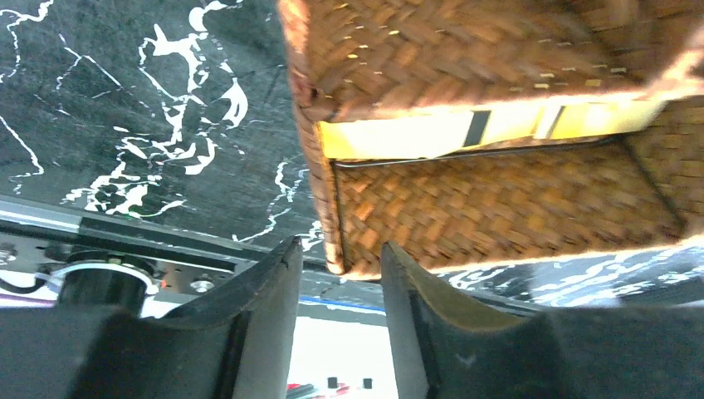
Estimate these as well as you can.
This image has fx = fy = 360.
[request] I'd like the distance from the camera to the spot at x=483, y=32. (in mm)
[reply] 118
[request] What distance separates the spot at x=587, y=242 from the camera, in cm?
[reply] 18.6
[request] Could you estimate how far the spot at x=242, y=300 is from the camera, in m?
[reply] 0.081
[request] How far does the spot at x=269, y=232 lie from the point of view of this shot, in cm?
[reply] 29.0
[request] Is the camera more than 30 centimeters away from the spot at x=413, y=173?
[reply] No
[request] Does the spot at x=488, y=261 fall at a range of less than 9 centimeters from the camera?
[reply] No
